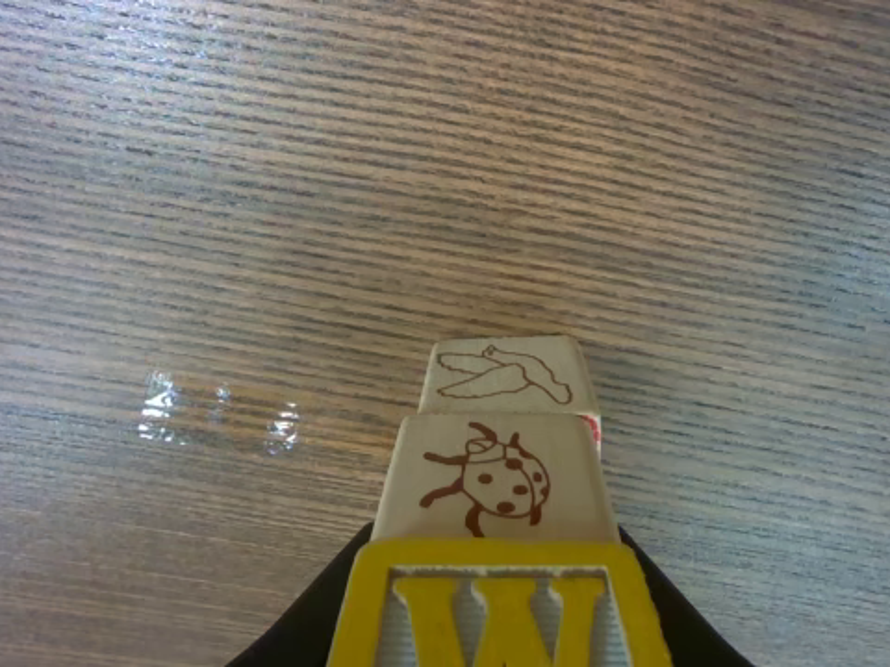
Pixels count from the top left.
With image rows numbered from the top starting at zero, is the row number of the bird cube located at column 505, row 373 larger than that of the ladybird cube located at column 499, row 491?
No
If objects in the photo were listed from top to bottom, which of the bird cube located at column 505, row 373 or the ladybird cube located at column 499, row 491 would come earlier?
The bird cube
